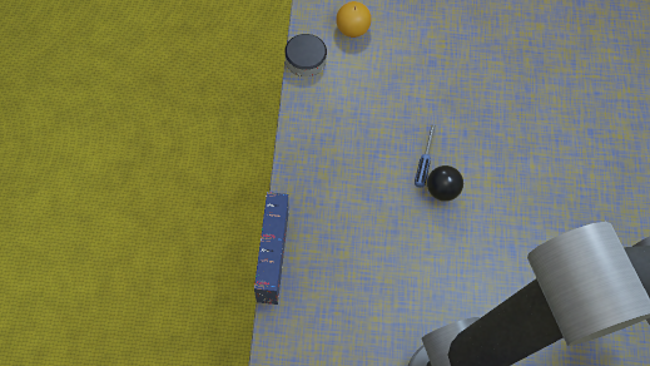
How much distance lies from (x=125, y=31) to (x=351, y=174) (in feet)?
5.047

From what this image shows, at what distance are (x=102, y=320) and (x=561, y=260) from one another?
5.720ft

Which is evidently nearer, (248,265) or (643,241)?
(643,241)

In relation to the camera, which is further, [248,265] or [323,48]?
[248,265]

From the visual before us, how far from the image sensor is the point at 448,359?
1.071 meters

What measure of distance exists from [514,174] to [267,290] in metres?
0.535

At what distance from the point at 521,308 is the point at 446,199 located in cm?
50.6

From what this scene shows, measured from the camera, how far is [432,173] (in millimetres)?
1359

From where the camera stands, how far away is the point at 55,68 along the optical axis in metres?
2.560

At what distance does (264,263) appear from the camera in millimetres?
1237

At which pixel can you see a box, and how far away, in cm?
(272,248), 124.8 cm

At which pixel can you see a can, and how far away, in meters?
[306, 54], 1.471 meters

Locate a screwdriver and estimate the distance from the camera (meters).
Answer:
(423, 163), 1.403 meters

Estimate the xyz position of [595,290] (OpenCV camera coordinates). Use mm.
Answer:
(271, 108, 751)

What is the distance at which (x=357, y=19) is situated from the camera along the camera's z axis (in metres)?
1.478

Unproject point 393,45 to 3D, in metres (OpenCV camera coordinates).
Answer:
(0.142, -0.284, 1.530)

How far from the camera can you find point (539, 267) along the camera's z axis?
797 mm

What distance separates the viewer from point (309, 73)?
147.7 cm

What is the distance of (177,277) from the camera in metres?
2.277
